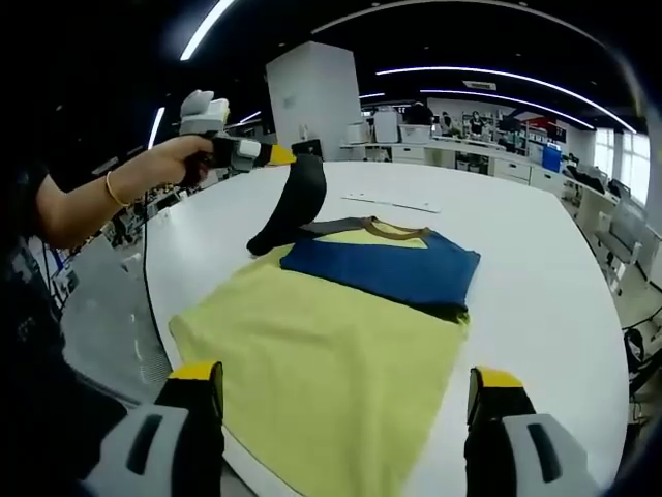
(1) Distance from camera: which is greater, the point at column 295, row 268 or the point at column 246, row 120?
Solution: The farther one is the point at column 246, row 120.
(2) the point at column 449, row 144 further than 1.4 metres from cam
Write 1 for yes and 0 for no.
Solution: 1
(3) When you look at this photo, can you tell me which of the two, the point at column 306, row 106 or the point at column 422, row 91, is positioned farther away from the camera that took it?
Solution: Probably the point at column 422, row 91.
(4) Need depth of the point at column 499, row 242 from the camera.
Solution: 0.34 metres from the camera.
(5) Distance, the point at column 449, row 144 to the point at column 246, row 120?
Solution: Best guess: 5.55 metres.
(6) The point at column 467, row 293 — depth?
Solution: Roughly 0.26 metres from the viewpoint.
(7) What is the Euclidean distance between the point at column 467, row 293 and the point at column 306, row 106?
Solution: Just about 3.15 metres.
